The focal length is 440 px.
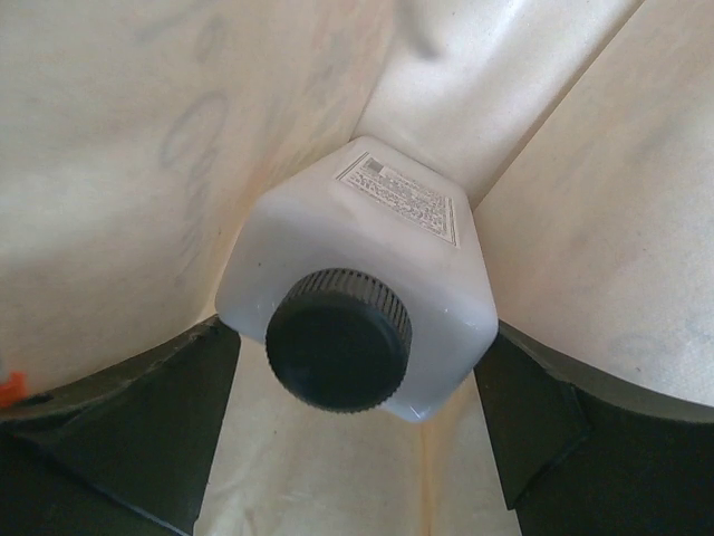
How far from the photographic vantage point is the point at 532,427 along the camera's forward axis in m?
0.099

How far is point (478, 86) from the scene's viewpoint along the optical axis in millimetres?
223

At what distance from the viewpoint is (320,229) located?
0.105m

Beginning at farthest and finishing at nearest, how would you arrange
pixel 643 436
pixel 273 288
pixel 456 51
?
pixel 456 51 → pixel 273 288 → pixel 643 436

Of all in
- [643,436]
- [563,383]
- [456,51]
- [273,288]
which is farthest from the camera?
[456,51]

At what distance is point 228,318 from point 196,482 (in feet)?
0.143

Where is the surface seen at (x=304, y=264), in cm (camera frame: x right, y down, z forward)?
(-1.4, -0.2, 10.7)

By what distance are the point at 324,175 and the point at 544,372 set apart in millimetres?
82

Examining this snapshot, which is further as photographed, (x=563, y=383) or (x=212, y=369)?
(x=212, y=369)

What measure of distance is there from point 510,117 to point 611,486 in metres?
0.197

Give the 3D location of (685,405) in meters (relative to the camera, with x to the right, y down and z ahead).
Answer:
(0.056, 0.023, 0.073)

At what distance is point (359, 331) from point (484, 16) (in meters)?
0.189

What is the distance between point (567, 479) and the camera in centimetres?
8.3

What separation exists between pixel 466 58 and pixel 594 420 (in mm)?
196

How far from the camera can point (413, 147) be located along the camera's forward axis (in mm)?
235

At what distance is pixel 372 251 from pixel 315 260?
14 mm

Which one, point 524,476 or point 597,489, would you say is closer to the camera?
point 597,489

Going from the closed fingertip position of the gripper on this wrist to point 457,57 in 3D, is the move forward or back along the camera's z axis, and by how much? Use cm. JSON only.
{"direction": "forward", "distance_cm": 6.8}

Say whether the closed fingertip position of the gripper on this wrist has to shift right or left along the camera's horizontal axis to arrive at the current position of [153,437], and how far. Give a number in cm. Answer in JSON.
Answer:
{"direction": "left", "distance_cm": 4.1}

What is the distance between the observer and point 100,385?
8.3 centimetres

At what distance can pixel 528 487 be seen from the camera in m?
0.101

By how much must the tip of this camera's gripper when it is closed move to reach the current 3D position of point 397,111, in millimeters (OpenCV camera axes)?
(22, -102, 79)

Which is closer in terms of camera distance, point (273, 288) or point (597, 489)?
point (597, 489)

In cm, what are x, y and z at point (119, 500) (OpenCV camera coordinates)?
(-4.3, 4.1, 7.7)

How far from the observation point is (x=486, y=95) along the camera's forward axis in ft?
0.735

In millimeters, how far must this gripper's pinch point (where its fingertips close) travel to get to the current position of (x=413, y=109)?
133

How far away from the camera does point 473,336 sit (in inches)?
4.21
